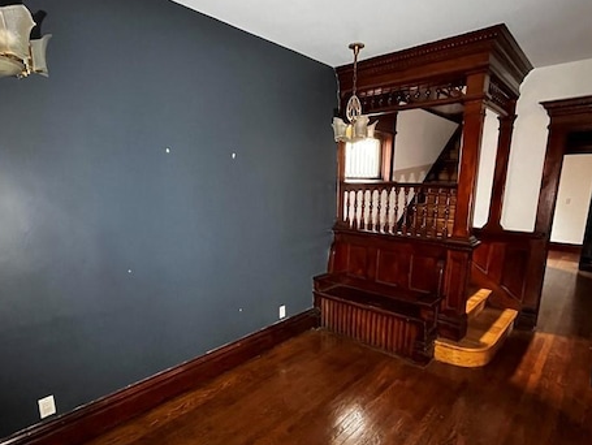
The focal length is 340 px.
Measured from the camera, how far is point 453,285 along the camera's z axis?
291 cm

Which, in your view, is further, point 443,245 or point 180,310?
point 443,245

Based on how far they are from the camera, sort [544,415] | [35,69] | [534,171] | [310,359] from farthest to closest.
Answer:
[534,171], [310,359], [544,415], [35,69]

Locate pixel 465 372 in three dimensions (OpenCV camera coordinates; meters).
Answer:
(1.39, 1.24, 2.72)

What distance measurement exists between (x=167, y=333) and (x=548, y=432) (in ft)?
8.29

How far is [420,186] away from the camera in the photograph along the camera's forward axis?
10.2 feet

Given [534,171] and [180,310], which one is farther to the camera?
[534,171]

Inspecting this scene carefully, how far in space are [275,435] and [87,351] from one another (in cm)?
122

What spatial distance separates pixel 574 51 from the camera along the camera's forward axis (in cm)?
304

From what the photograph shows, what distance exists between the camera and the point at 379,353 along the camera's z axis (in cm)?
301

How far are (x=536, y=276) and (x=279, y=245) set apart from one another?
2.74m

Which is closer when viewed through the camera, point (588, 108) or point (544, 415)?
point (544, 415)

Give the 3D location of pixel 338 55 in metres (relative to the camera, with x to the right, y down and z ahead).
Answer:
(0.38, -1.48, 3.17)

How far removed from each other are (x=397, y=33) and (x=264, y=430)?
2930mm

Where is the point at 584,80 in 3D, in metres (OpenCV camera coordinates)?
(2.66, -1.29, 3.28)

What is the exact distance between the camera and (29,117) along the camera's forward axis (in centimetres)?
168

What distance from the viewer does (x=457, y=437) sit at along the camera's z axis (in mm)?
1974

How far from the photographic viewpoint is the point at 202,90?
7.90 feet

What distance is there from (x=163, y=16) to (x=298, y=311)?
2.62m

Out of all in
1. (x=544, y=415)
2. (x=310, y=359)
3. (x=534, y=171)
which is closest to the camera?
(x=544, y=415)

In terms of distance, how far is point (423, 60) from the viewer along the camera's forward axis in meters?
2.95

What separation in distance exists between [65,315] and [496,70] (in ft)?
11.4

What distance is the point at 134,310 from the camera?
2.11 meters
